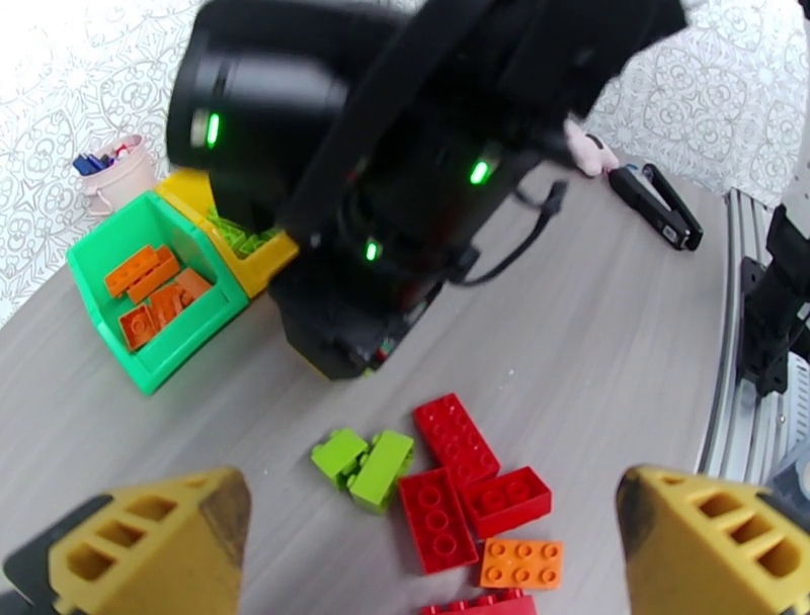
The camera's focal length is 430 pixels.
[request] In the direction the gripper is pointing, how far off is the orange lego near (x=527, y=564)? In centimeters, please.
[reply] 4.8 cm.
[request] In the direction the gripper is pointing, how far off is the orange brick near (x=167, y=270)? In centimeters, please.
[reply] 27.8 cm.
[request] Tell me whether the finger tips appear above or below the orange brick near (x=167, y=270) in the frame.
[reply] Below.
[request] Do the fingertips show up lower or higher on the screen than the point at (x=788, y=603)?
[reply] Higher.
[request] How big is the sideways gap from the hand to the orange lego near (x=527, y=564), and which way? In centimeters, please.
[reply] Right by 5.8 cm.
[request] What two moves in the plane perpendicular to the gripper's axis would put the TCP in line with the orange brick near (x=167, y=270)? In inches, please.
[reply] Left by 10.2 in, down by 2.4 in.
